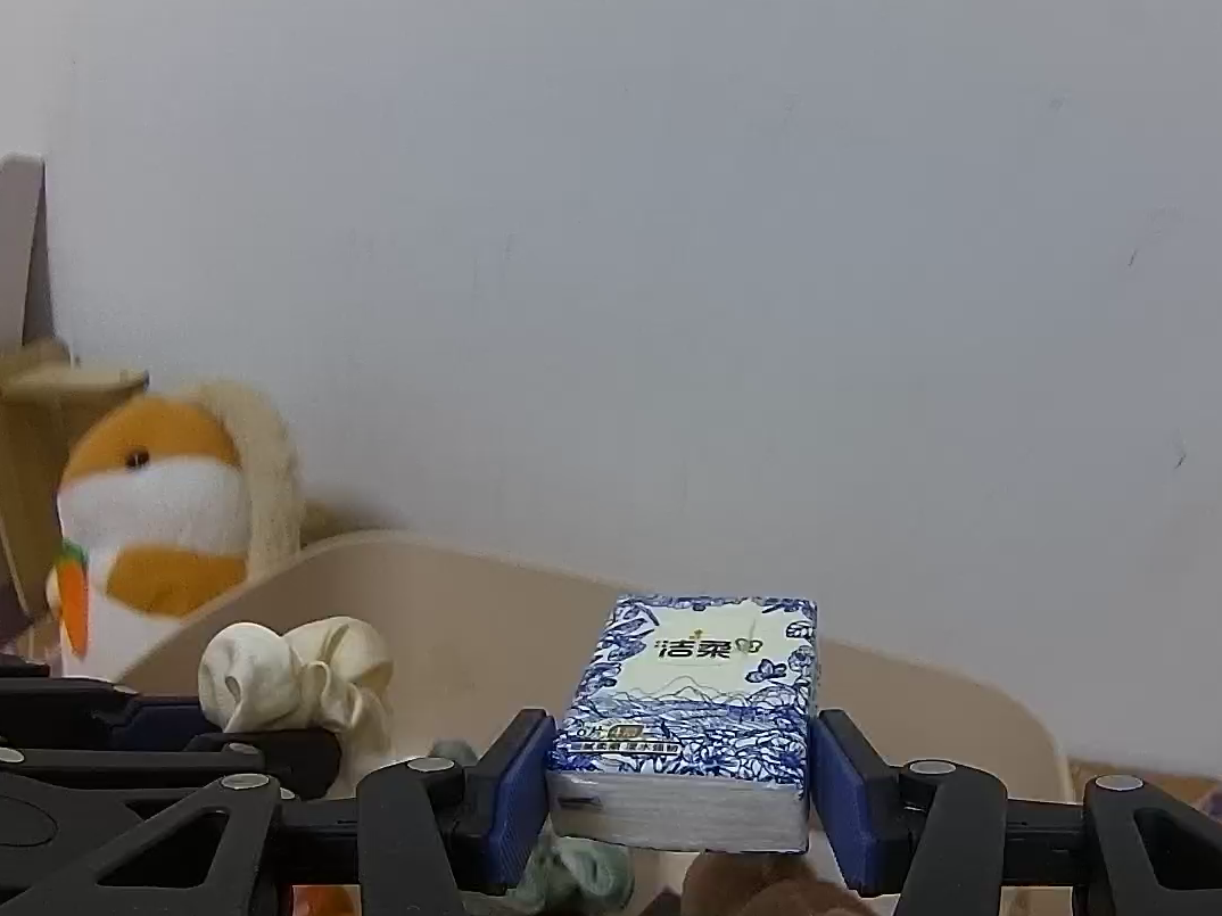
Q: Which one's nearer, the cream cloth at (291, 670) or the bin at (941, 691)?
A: cream cloth
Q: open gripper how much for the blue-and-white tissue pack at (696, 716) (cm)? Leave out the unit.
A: 4.2
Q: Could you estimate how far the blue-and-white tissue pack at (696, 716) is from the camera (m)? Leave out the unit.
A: 0.137
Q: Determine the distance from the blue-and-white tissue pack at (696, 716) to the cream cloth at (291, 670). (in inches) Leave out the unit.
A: 4.5
